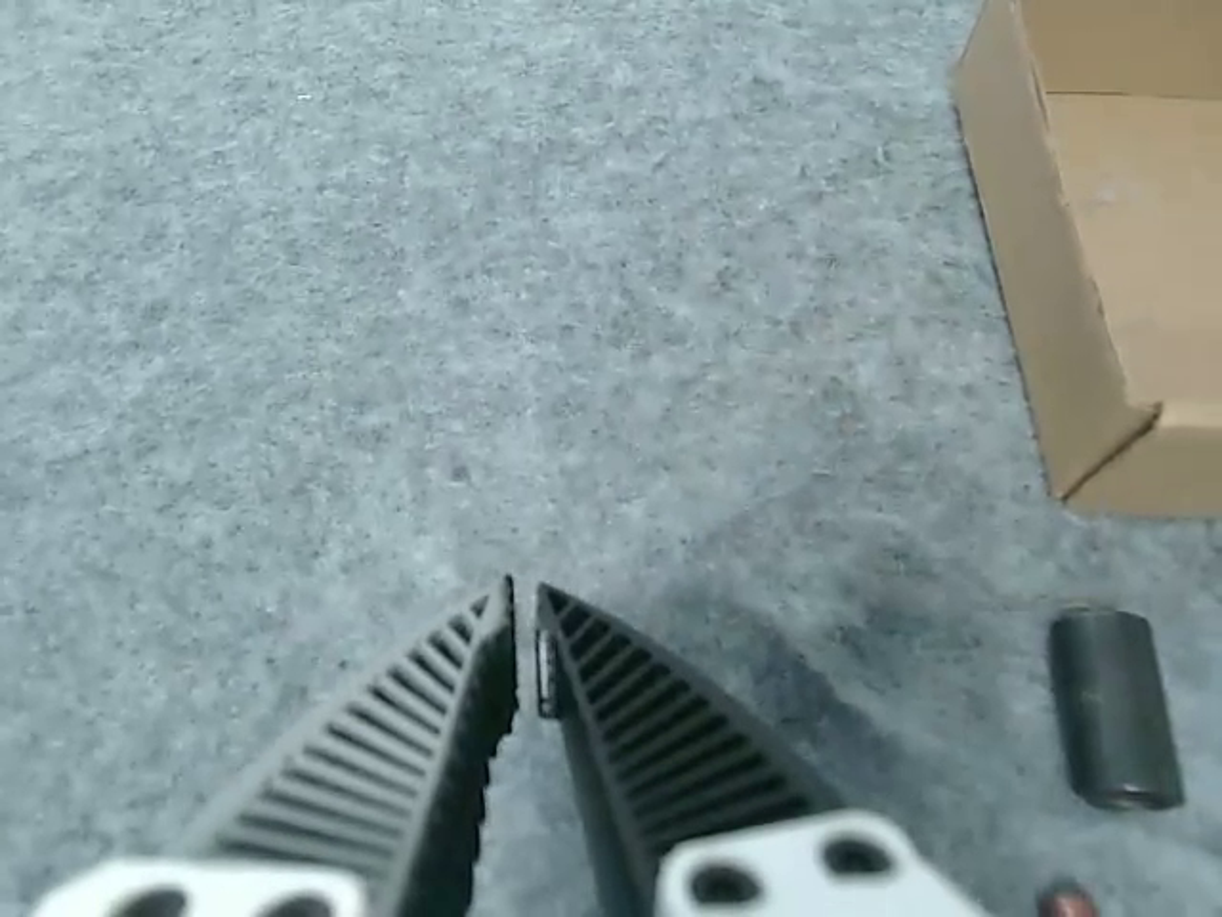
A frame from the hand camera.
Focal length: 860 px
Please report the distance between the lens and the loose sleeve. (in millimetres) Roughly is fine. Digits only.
163

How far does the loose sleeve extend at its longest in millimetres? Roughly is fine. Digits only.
38

